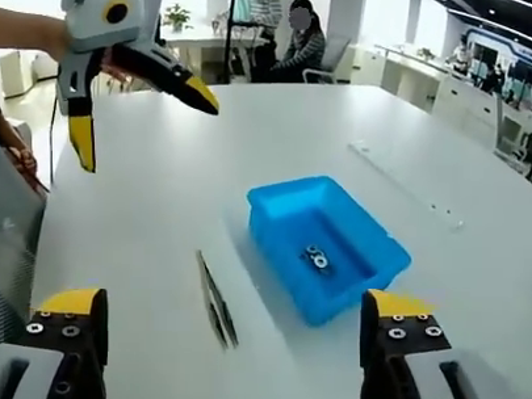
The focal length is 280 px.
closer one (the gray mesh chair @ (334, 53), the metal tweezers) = The metal tweezers
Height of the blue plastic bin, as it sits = 5 centimetres
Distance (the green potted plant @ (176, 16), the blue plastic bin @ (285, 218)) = 315 centimetres
